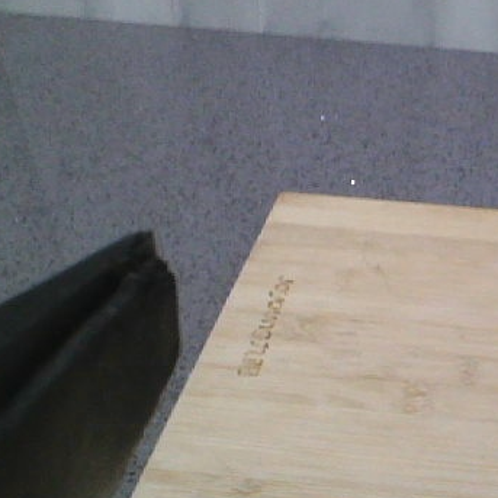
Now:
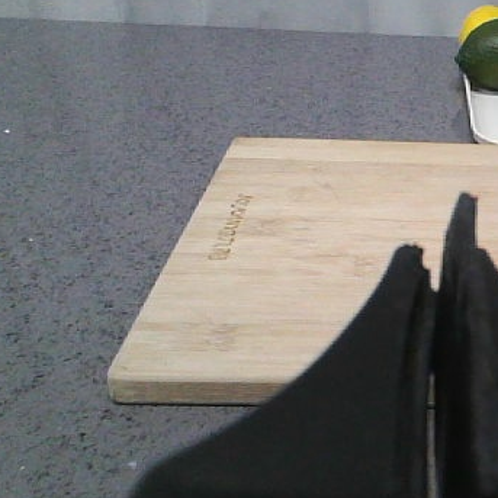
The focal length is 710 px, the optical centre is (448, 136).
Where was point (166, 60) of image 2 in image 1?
[217, 76]
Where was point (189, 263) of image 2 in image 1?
[215, 379]
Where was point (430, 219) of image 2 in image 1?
[496, 328]
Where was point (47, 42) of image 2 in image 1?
[96, 49]
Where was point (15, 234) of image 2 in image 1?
hidden
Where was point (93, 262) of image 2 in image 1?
hidden
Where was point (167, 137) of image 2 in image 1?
[210, 181]
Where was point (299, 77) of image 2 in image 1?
[357, 104]
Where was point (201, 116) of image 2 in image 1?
[247, 154]
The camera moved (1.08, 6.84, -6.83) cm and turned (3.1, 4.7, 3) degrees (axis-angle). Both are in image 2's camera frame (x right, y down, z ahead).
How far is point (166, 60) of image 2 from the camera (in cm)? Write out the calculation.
In image 1: (217, 76)
Lens distortion: small
Corrected for the turn = (217, 76) rotated by (-3.1, -4.7, -3) degrees = (149, 127)
Shift in y = 127 − 60 = 67 px
Pixels from centre = 127 − 136 = -9 px
Depth = (focal length × move down − pixels from centre × move ahead) / shift = (710 × 6.84 − (-9) × (-6.83)) / 67 = (4856.4 − 61.47) / 67 = 4794.93 / 67 = 71.6 cm
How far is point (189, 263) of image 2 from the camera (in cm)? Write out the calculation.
In image 1: (215, 379)
Lens distortion: small
Corrected for the turn = (215, 379) rotated by (-3.1, -4.7, -3) degrees = (158, 445)
Shift in y = 445 − 263 = 182 px
Pixels from centre = 445 − 136 = 309 px
Depth = (focal length × move down − pixels from centre × move ahead) / shift = (710 × 6.84 − 309 × (-6.83)) / 182 = (4856.4 − (-2110.47)) / 182 = 6966.87 / 182 = 38.3 cm
